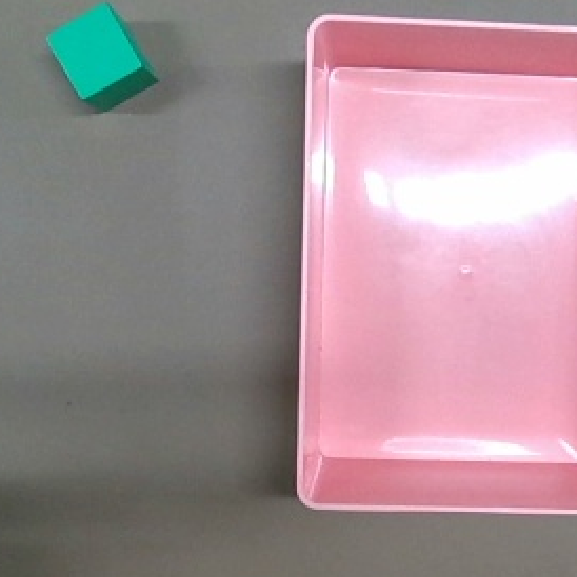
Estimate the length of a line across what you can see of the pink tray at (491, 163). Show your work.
Physical size ≈ 32.3 cm
Edges: (473, 508), (497, 26)
Size in the image = sqrt((497 - 473)^2 + (508 - 26)^2) = 483 px
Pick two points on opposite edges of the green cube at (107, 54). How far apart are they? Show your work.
Physical size ≈ 5.2 cm
Edges: (68, 78), (133, 40)
Size in the image = sqrt((133 - 68)^2 + (78 - 40)^2) = 75 px
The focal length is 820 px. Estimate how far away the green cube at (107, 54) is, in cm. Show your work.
Depth = focal length * physical size / size in the image = 820 * 5.2 / 75 = 56.9 cm
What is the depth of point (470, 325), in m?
0.639
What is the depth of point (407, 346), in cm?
64.0
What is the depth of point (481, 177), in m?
0.621
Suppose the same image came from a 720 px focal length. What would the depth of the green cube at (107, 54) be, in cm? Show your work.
Depth = focal length * physical size / size in the image = 720 * 5.2 / 75 = 49.9 cm
